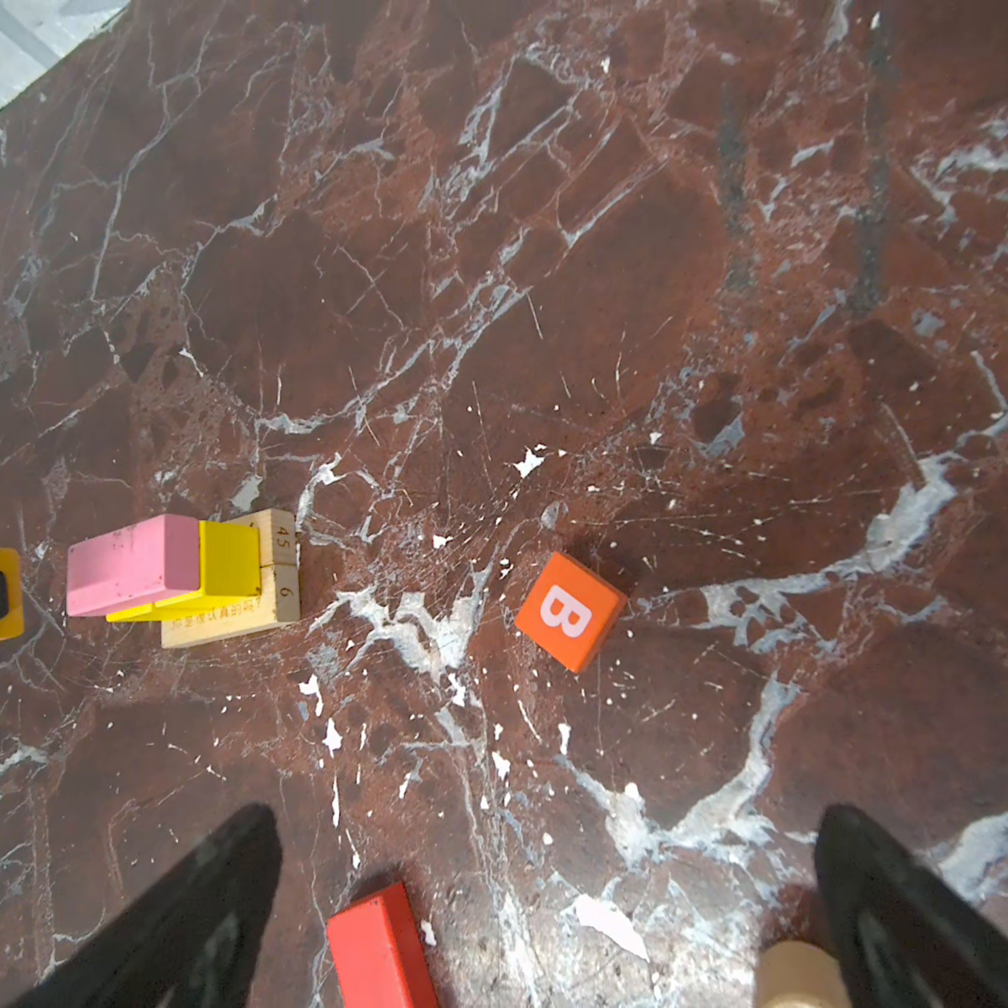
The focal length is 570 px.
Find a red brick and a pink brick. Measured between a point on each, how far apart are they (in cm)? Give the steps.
Red brick: at (379, 952), depth ≈ 21.2 cm
Pink brick: at (129, 564), depth ≈ 22.7 cm
Difference across the image ≈ 17.0 cm
Depth difference = 22.7 − 21.2 = 1.5 cm
Straight-line distance = √(difference across the image² + depth difference²) = √(17.0² + 1.5²) = 17.1 cm
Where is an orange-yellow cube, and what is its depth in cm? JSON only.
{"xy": [14, 577], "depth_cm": 19.9}
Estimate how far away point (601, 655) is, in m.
0.211
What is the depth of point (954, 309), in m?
0.183
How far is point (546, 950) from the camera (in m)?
0.203
